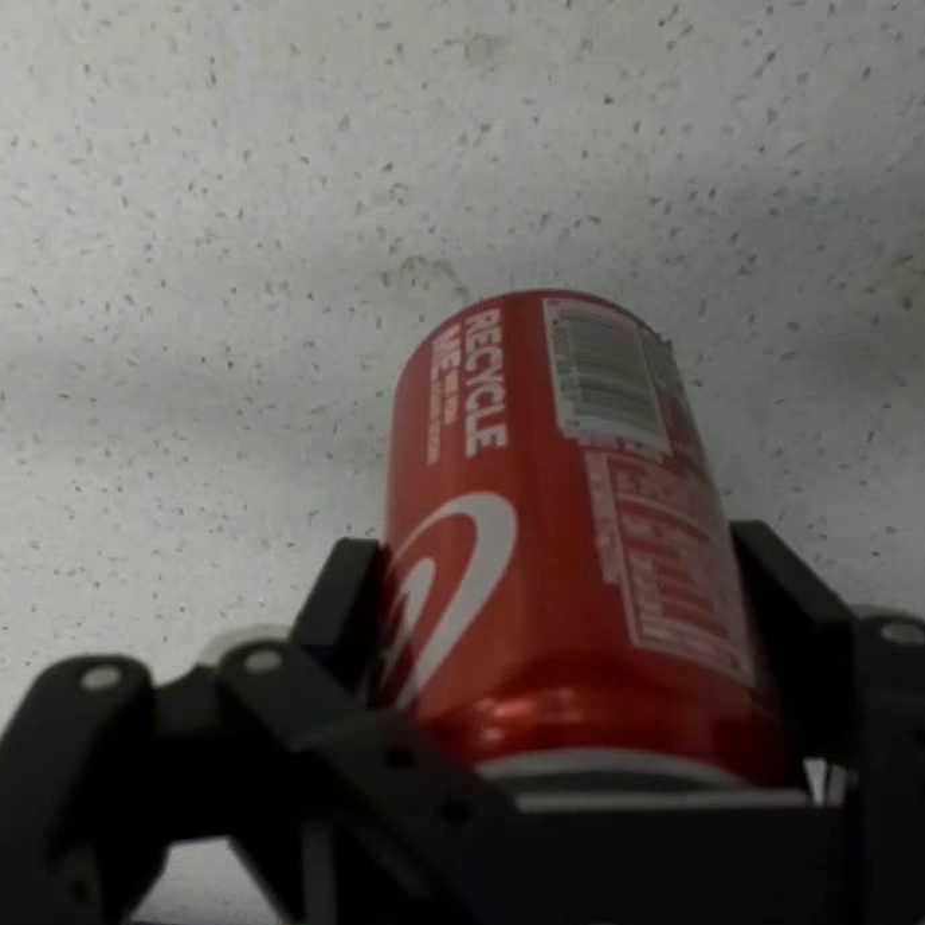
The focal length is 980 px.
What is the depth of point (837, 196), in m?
0.26
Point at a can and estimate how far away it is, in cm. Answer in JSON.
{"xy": [565, 646], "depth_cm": 11.9}
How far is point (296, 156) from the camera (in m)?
0.27
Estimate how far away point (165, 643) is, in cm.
37.6
